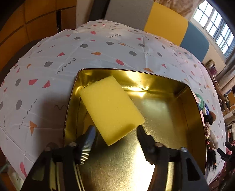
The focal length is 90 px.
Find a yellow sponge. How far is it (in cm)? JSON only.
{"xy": [111, 107], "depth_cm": 13.6}
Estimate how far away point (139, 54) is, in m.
0.288
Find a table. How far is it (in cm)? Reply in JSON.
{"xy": [44, 76], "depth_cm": 18.1}
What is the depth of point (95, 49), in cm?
26.2
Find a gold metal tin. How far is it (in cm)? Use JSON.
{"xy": [189, 111], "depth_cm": 18.2}
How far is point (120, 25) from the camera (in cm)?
45.3
